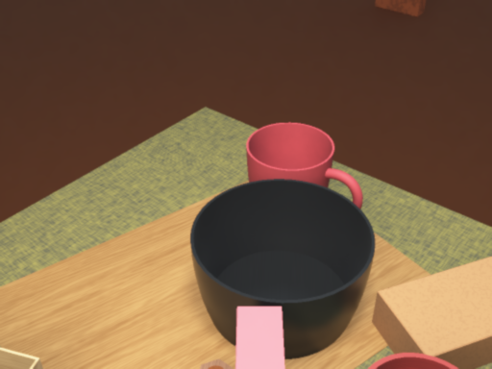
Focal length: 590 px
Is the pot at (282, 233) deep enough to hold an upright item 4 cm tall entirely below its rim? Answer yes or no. Yes
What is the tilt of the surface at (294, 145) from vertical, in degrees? 3
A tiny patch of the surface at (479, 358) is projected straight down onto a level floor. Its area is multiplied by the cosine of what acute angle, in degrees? 90
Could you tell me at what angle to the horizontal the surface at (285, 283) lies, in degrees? 0
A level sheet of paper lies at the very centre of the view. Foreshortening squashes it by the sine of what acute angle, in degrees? 37
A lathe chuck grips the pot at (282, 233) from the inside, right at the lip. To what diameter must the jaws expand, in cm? 14
